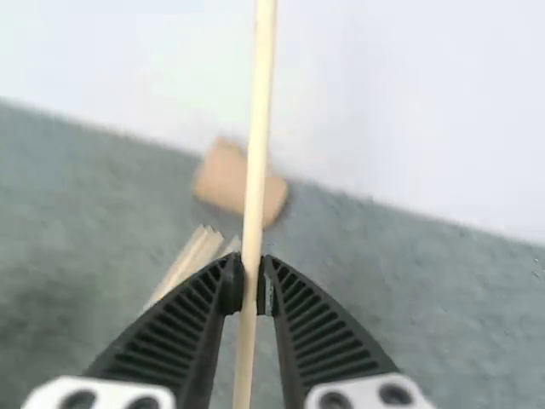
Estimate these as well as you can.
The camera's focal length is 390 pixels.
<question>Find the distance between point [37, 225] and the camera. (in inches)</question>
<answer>Somewhere near 14.9 inches.</answer>
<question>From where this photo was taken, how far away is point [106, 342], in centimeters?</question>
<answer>Depth: 33.1 centimeters.</answer>
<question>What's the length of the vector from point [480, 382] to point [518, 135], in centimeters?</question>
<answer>I'd say 24.7 centimeters.</answer>
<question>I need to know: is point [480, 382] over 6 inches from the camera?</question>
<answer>yep</answer>
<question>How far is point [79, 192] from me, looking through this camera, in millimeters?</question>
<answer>402 millimeters.</answer>
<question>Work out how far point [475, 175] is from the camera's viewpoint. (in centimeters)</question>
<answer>Estimated at 43.0 centimeters.</answer>
